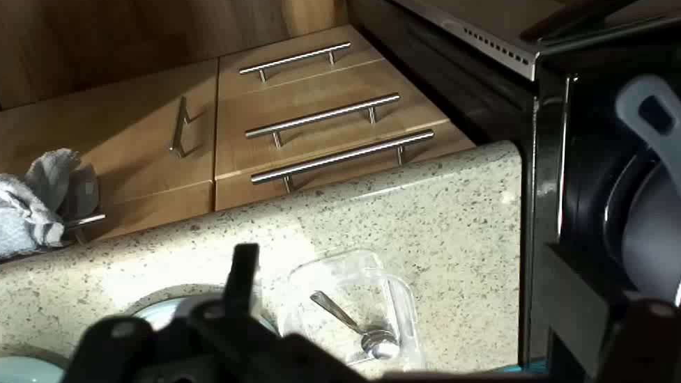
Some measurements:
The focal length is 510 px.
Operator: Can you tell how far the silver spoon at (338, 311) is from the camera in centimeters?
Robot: 53.0
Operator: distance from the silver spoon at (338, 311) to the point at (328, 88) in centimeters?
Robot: 41.5
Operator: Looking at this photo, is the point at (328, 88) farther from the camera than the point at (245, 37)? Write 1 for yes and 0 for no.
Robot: 0
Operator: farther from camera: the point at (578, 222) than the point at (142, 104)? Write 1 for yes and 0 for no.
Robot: 0
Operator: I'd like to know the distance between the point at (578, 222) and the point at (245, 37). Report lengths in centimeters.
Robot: 92.6
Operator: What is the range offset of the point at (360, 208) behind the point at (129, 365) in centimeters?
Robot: 39.3
